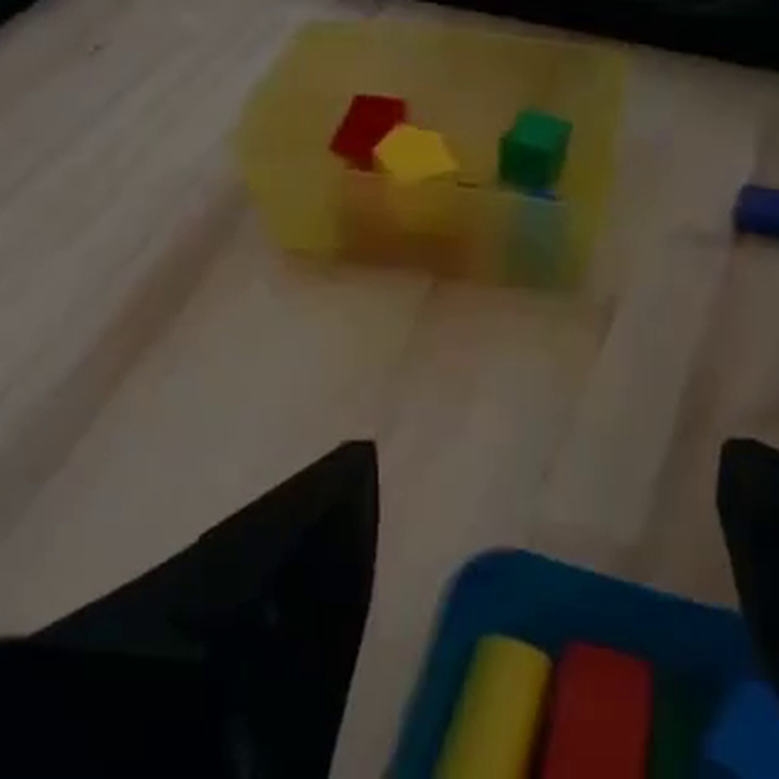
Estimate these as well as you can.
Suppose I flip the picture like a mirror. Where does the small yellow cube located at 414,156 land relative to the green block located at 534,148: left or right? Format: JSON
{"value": "right"}

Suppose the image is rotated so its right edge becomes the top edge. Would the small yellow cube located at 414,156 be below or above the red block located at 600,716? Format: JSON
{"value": "below"}

